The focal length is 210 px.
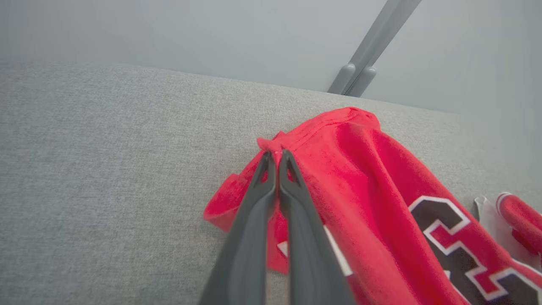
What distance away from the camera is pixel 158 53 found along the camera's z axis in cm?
48.7

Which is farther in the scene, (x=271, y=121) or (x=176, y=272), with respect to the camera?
(x=271, y=121)

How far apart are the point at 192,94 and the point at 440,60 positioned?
2.171ft

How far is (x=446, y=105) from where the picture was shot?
694mm

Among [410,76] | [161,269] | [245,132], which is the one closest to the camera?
[161,269]

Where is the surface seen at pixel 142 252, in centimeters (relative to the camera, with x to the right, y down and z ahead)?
(-7.9, 6.6, 12.6)

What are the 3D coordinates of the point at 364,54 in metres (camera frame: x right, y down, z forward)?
(0.241, -0.237, 0.525)

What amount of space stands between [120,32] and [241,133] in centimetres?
45.0

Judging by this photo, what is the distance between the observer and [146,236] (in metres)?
0.131

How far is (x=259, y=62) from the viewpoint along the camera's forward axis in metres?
0.525

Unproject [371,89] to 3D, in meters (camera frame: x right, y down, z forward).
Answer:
(0.307, -0.174, 0.627)

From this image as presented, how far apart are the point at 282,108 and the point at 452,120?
29.6 cm

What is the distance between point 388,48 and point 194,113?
0.531 meters

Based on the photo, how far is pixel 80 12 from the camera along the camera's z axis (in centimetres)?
39.5

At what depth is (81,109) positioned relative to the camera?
17.4 cm

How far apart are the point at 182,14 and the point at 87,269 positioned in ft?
1.524

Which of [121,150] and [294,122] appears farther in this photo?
[294,122]

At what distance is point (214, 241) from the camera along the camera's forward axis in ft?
0.454

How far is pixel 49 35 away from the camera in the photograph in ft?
1.397

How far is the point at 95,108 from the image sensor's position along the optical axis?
0.178 m

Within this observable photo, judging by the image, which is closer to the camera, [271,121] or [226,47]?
[271,121]

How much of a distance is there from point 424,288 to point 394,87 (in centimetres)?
63.8

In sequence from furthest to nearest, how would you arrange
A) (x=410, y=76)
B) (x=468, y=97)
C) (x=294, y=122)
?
1. (x=468, y=97)
2. (x=410, y=76)
3. (x=294, y=122)
